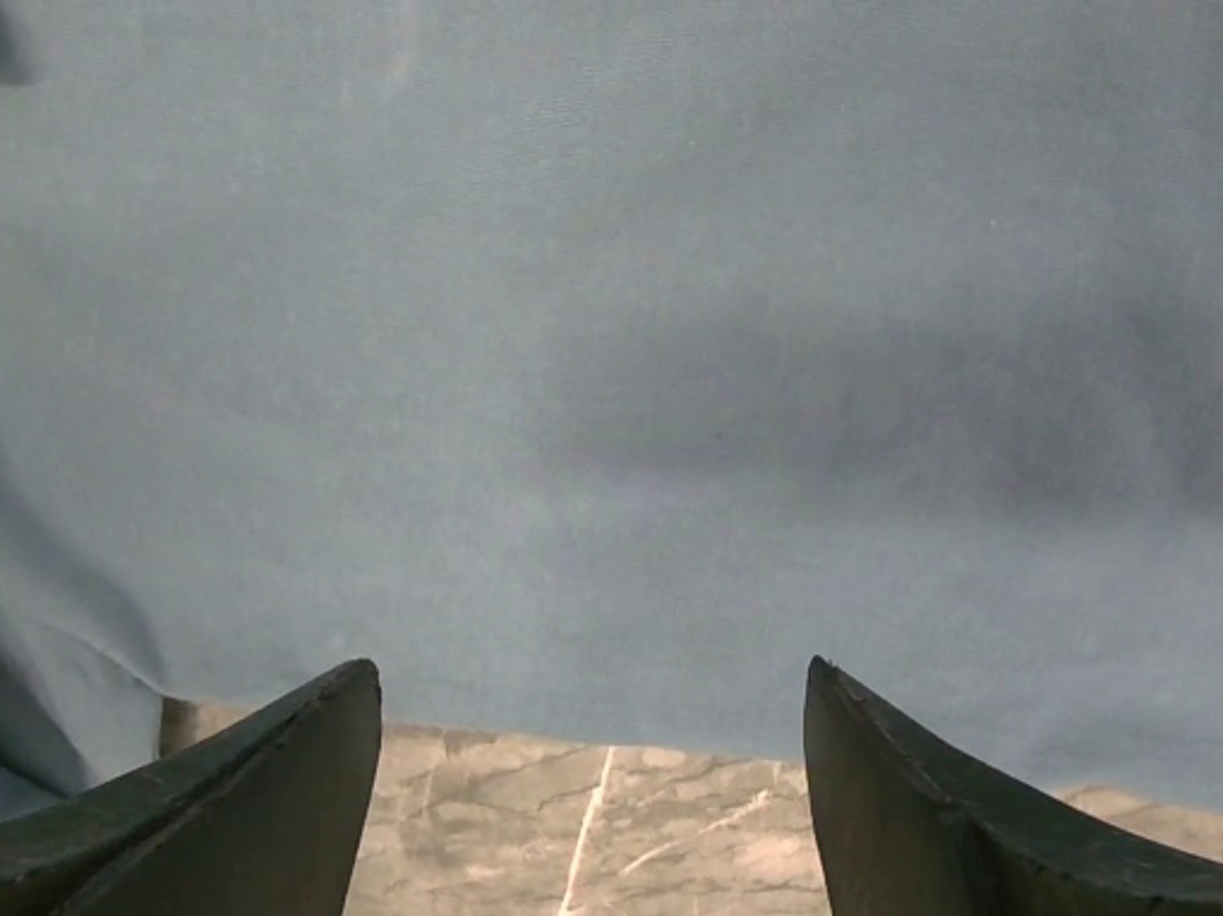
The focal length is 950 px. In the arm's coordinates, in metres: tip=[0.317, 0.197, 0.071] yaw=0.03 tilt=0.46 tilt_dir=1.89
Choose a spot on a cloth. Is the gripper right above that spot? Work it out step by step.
Cloth: at (588, 365)
Spot straight below the gripper: (637, 544)
Offset right in the image ≈ -0.009 m
Offset up in the image ≈ 0.038 m
Image right, in the arm's axes = (cos(yaw), sin(yaw)) = (cos(0.03), sin(0.03)) = (1.000, 0.030)
Image up, in the arm's axes = (-sin(yaw), cos(yaw)) = (-0.030, 1.000)
Move = offset right × image right + offset up × image up = -0.009 × (1.000, 0.030) + 0.038 × (-0.030, 1.000) = (-0.010, 0.038) m
Target = tip + move = (0.317, 0.197) + (-0.010, 0.038) = (0.307, 0.235) m
Distance to move = √((-0.010)² + 0.038²) = 0.039 m
Lined up (within 0.02 m)? 0.039 ≥ 0.02, so no
